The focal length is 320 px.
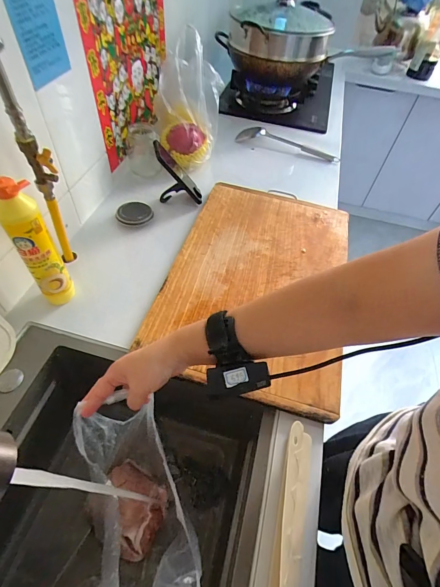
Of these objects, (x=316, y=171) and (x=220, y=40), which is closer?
(x=220, y=40)

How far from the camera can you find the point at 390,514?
0.956 feet

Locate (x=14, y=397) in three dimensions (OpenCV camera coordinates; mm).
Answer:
(-318, 161, 493)

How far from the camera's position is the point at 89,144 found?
0.669 meters

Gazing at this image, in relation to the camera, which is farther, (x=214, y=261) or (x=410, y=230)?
(x=410, y=230)

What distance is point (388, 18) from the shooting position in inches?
59.10

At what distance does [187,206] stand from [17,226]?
0.424 m

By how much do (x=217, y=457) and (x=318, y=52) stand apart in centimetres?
121.0

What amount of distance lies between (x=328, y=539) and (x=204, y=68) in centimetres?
102.4

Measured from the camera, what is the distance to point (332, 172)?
52.45 inches

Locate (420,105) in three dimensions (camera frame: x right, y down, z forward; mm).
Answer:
(994, -930, 1579)

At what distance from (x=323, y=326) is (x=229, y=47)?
3.578 feet

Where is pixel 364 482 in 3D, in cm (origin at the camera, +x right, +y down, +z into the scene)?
(15.3, 20.0, 33.7)

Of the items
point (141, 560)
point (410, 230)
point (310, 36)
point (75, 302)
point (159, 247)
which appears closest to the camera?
point (141, 560)

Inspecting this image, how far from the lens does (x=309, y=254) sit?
2.242 ft

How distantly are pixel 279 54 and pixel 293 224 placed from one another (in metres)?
0.578

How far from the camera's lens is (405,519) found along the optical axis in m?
0.283

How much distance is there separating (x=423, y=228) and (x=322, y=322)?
7.398ft

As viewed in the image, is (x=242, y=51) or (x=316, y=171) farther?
(x=316, y=171)

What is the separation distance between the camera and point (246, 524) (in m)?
0.442

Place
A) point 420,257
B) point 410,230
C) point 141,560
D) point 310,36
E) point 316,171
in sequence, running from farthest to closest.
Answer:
point 410,230 → point 316,171 → point 310,36 → point 141,560 → point 420,257

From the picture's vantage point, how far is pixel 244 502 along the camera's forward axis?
459 mm

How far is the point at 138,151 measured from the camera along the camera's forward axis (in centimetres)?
80.6
